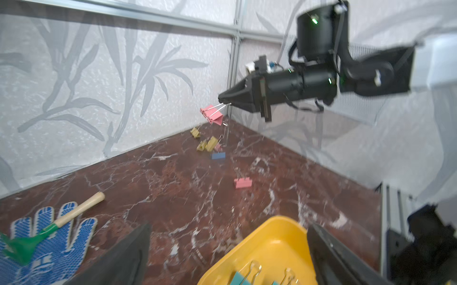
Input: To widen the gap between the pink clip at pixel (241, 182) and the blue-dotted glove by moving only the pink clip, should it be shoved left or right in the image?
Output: right
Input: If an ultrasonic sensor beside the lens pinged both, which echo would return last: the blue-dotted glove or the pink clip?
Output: the pink clip
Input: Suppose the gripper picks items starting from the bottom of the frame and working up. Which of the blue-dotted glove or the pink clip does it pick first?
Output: the blue-dotted glove
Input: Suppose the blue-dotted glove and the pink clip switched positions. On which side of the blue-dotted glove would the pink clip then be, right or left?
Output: left
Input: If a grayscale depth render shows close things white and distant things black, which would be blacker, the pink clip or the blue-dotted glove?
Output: the pink clip
